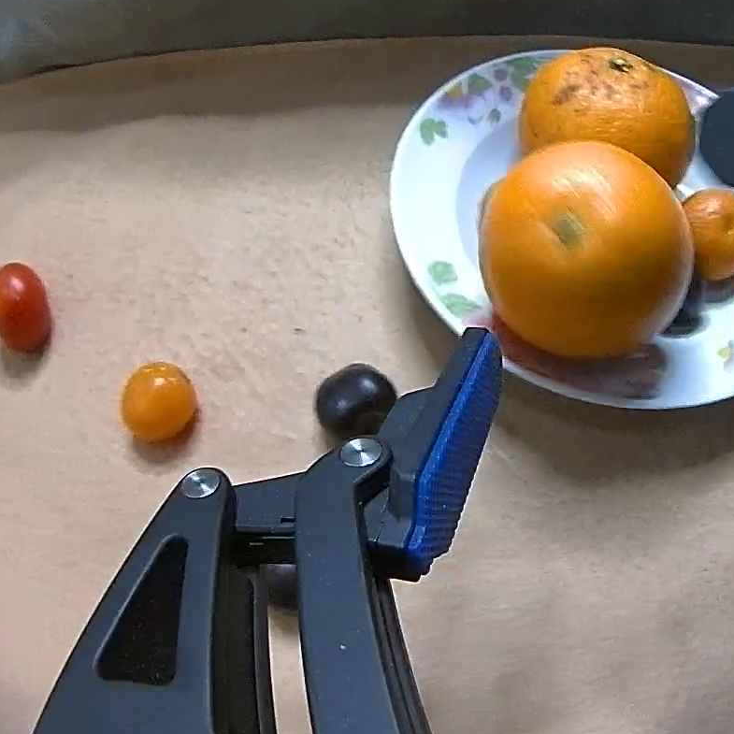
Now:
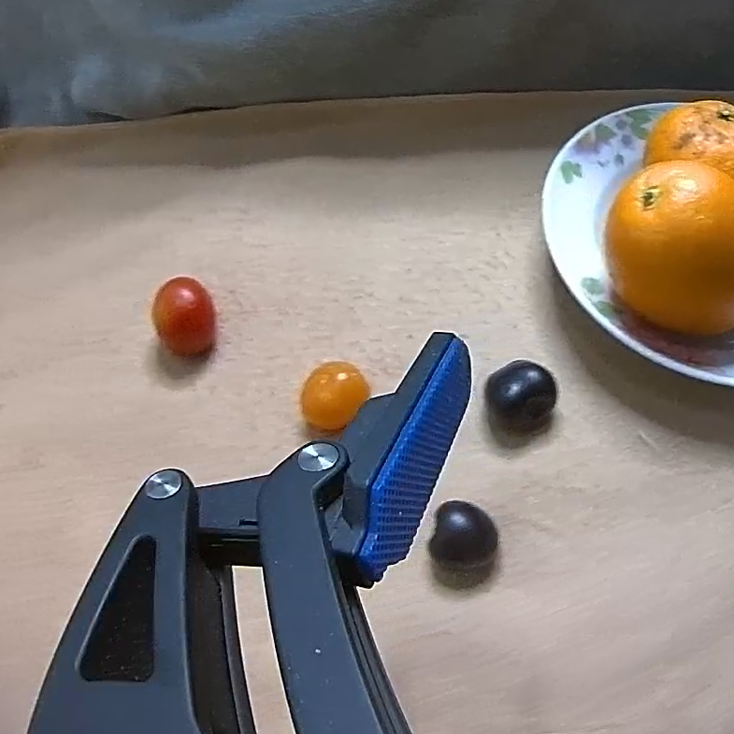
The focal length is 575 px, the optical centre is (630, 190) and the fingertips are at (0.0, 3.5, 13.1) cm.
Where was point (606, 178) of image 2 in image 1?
[477, 138]
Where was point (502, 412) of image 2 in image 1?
[333, 429]
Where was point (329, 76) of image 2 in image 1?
[177, 24]
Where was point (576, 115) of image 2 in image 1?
[448, 64]
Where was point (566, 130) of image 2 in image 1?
[434, 81]
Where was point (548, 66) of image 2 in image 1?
[419, 7]
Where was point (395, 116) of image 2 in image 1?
[250, 68]
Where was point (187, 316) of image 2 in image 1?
[18, 308]
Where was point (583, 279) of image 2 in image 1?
[433, 263]
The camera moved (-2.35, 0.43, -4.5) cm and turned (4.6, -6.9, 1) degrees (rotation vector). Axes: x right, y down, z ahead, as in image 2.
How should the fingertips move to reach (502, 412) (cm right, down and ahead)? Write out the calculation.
Same point in image 1: (333, 429)
Lens distortion: too large to triangulate
Depth ≈ 19.1 cm
Right of the camera ≈ -4.6 cm
Down from the camera ≈ 7.9 cm
Offset = (right, down, depth) - fingertips = (-4.6, 7.9, 19.1) - (0.0, 3.5, 13.1) = (-4.6, 4.4, 6.0) cm
Between the fingers? no
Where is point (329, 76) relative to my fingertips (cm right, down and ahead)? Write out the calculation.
Same point in image 1: (177, 24)
Lens distortion: too large to triangulate
Depth ≈ 26.4 cm
Right of the camera ≈ -15.5 cm
Down from the camera ≈ -5.9 cm
Offset = (right, down, depth) - fingertips = (-15.5, -5.9, 26.4) - (0.0, 3.5, 13.1) = (-15.5, -9.4, 13.3) cm
Between the fingers? no
